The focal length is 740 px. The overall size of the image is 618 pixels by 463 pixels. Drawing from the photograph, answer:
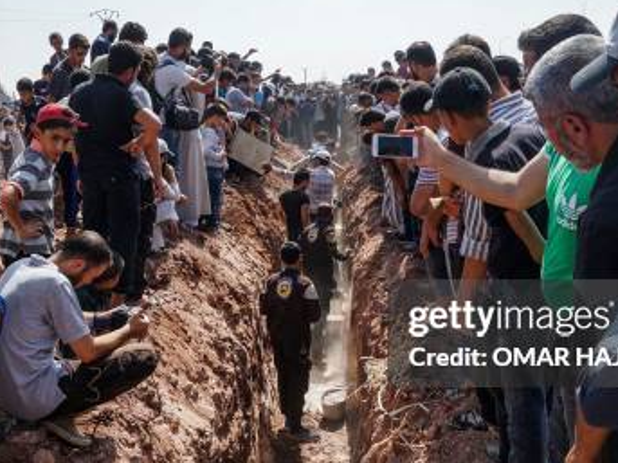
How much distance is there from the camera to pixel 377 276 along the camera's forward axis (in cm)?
1057

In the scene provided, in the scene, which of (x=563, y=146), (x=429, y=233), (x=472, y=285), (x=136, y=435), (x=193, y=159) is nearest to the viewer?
(x=563, y=146)

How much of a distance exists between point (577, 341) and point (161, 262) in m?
5.90

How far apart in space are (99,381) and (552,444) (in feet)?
8.52

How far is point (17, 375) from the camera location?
4233mm

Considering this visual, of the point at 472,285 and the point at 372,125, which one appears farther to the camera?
the point at 372,125

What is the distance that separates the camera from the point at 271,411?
34.5ft

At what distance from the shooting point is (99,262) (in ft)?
14.8

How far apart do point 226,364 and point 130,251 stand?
1.87 meters

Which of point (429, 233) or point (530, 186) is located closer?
point (530, 186)

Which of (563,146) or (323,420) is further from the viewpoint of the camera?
(323,420)

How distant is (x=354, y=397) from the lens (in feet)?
32.9

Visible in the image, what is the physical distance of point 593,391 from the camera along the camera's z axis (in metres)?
2.05

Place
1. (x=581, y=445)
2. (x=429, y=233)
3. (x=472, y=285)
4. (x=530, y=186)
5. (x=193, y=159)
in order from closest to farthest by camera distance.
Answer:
(x=581, y=445), (x=530, y=186), (x=472, y=285), (x=429, y=233), (x=193, y=159)

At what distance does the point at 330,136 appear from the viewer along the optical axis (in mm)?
32409

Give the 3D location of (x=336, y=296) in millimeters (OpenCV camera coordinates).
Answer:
(556, 1347, 15438)

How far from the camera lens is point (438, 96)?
4028 millimetres

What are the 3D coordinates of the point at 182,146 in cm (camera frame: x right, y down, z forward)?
(-159, -107, 932)

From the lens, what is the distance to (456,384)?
6.28m

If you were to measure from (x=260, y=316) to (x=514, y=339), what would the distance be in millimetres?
7099

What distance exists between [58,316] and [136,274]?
2856 mm

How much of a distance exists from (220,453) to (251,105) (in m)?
10.3

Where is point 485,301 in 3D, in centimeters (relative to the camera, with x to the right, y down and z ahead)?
(100, 40, 423)
